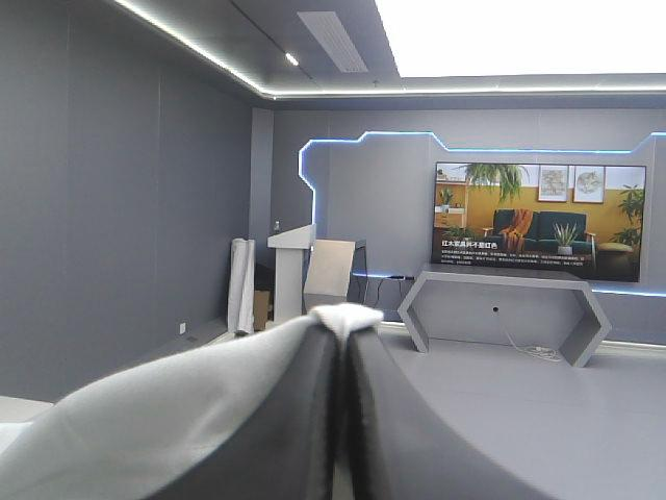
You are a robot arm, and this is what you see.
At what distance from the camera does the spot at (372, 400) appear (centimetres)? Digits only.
8.5

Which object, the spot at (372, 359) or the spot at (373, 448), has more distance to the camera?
spot at (372, 359)

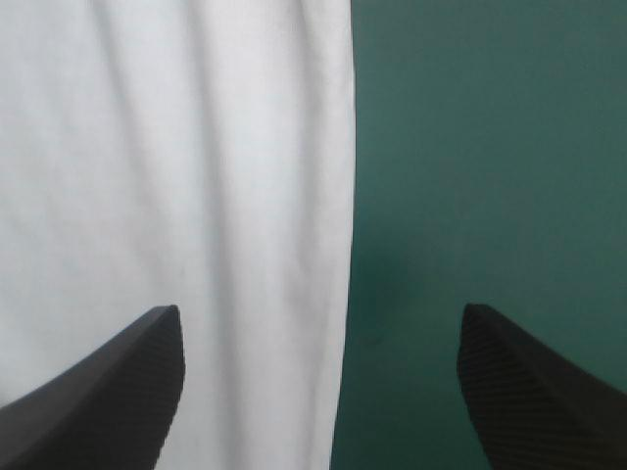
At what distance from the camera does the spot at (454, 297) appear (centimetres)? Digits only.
22.7

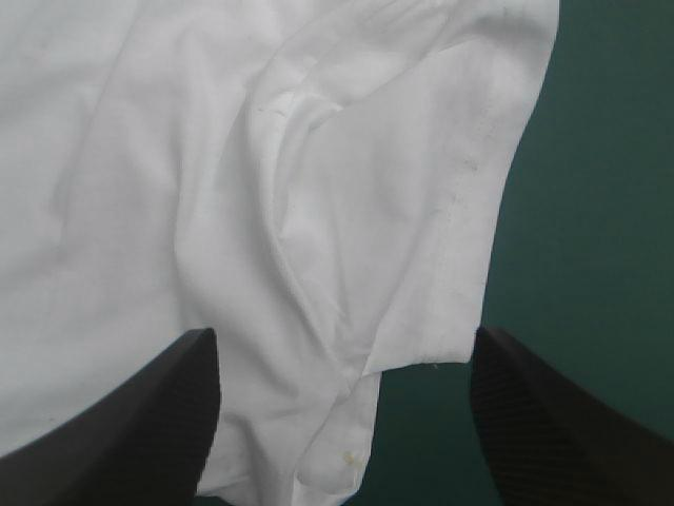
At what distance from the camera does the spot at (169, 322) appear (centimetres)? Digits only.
23.4

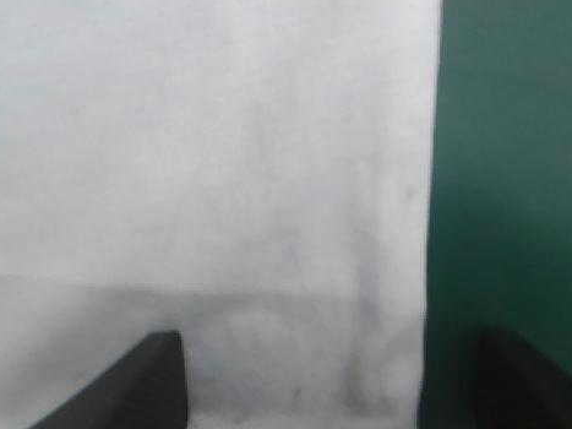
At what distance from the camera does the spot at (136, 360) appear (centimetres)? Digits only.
10.5

